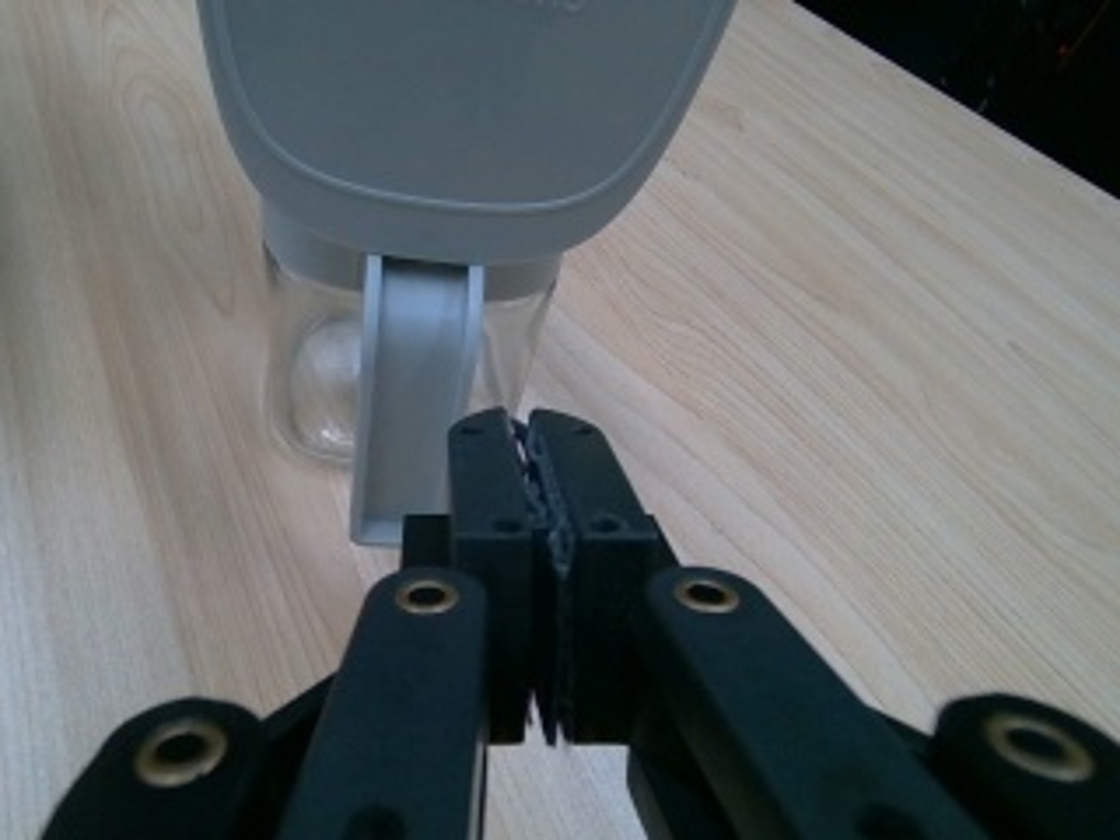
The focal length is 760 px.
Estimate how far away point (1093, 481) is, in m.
0.268
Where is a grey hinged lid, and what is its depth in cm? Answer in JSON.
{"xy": [453, 127], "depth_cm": 12.4}
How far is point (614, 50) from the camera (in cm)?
11.7
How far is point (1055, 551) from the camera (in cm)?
24.4
